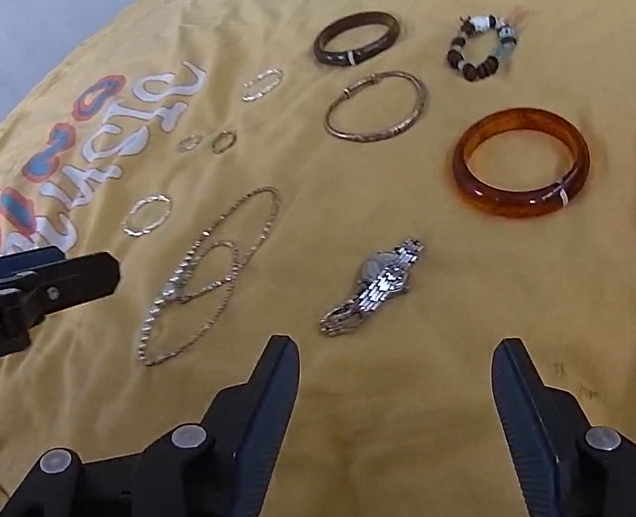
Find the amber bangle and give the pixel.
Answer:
[522,163]

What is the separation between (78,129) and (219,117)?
0.216 m

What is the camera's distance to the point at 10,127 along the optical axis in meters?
0.634

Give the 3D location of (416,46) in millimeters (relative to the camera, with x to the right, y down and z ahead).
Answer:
(70, -160, 323)

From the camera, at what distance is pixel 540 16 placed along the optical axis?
0.964 ft

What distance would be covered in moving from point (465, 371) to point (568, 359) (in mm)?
41

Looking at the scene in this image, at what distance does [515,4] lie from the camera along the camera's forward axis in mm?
315

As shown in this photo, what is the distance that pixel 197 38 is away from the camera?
48.5 cm

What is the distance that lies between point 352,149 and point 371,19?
0.550 feet

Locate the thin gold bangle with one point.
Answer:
[378, 106]

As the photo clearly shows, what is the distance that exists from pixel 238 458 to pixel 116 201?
0.305 metres

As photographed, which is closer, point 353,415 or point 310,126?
point 353,415

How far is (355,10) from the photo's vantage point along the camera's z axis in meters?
0.390

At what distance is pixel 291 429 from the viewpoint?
0.184 meters

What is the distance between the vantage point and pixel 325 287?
0.222m

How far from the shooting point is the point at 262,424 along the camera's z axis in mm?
88

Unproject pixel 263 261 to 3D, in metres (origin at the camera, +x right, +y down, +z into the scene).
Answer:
(-0.029, 0.002, 0.246)

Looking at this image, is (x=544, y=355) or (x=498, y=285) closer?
(x=544, y=355)

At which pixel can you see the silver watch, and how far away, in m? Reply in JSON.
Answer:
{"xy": [374, 288], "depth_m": 0.212}

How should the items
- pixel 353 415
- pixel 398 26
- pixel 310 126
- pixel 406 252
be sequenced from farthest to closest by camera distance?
pixel 398 26, pixel 310 126, pixel 406 252, pixel 353 415
